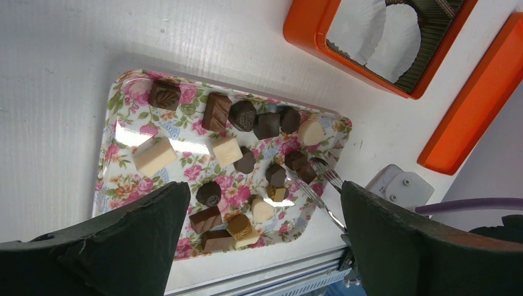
Looking down the gripper's axis, how far ahead of the tips is the chocolate at pixel [218, 102]?
Answer: 11.5cm.
how far is the chocolate at pixel [218, 102] off the gripper centerline, left or right?
Answer: 4.3cm to the left.
What distance lies between the flowered tray at pixel [139, 123] and the tips of the gripper?
Answer: 14.8cm.
